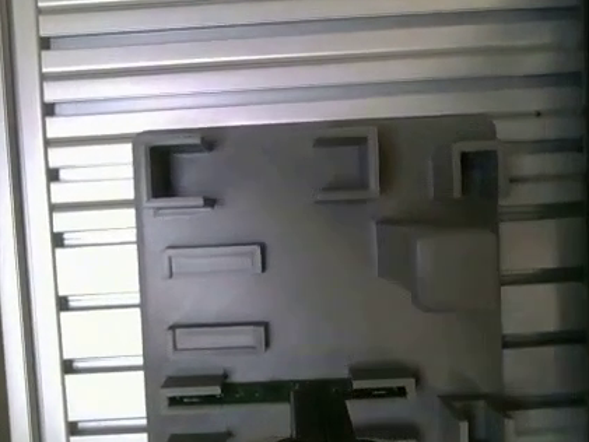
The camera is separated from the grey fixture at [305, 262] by 32.9 cm.
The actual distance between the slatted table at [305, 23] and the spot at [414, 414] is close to 24.6 cm.
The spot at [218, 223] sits 32.9 cm from the camera.
